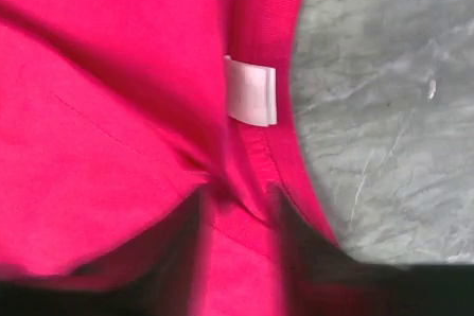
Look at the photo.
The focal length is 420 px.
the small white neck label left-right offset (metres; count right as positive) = 0.004
